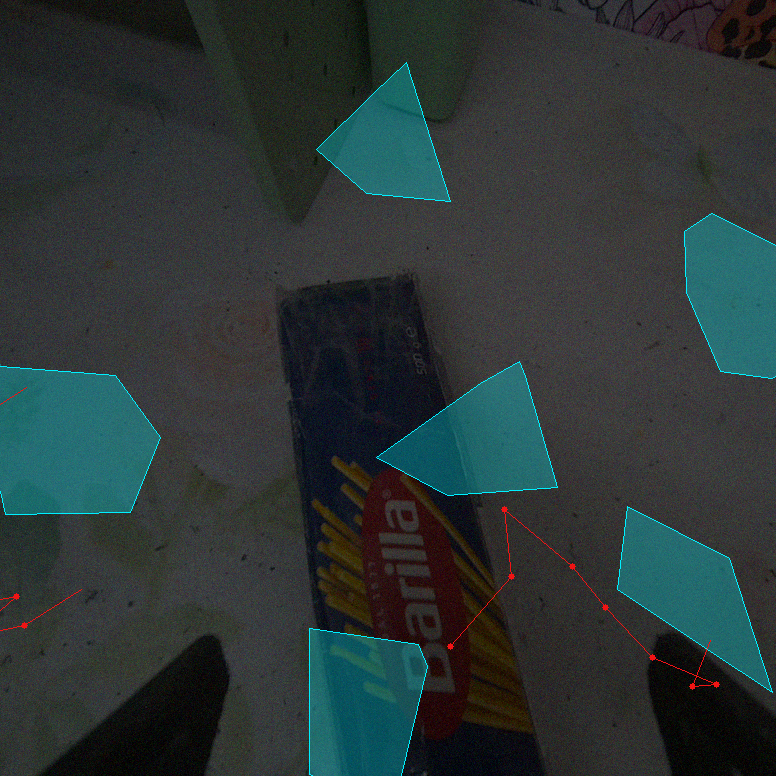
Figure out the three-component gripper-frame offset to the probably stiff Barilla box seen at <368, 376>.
left by 1.1 inches, then up by 0.7 inches, then forward by 4.2 inches
